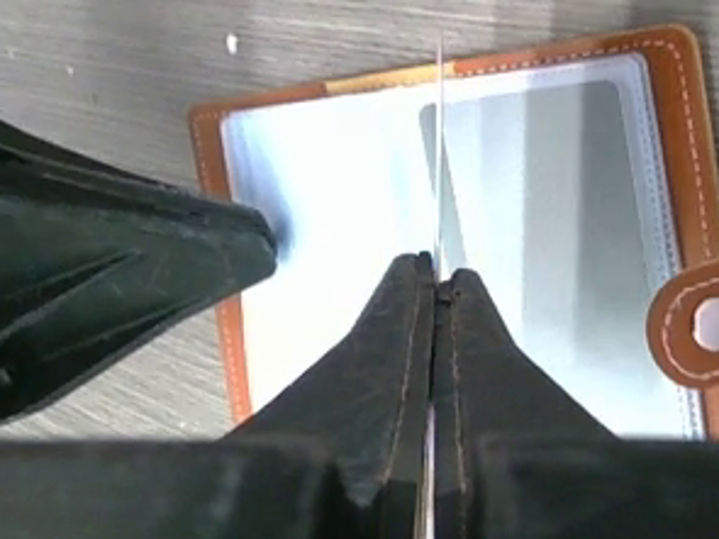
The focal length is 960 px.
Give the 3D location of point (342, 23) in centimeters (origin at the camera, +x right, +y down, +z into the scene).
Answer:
(-0.4, -6.3, 24.2)

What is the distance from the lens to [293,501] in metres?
0.041

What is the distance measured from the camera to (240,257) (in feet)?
0.841

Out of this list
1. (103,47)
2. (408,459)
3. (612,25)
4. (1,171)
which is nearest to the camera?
(408,459)

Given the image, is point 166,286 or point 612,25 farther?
point 166,286

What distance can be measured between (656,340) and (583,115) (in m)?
0.060

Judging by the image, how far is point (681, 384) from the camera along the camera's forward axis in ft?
0.539

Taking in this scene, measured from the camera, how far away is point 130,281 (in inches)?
9.82

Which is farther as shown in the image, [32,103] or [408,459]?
[32,103]

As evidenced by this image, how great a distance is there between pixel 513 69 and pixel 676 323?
0.075 metres

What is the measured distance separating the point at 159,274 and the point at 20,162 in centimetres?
4.3

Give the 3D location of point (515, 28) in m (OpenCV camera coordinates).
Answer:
(0.035, -0.054, 0.210)

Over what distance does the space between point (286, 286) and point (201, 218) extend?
0.115 feet

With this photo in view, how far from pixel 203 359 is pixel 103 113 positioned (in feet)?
0.284

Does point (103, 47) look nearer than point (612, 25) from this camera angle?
No

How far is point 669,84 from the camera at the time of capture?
188 millimetres

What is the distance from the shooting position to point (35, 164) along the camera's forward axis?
0.236m

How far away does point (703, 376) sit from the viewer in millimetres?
164

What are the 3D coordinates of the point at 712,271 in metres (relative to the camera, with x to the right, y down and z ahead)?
(0.063, 0.001, 0.165)

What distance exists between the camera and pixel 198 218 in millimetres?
250

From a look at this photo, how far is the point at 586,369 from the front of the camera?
0.215 meters

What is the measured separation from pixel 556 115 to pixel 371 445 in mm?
141

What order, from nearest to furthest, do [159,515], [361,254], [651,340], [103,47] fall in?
[159,515] → [651,340] → [361,254] → [103,47]
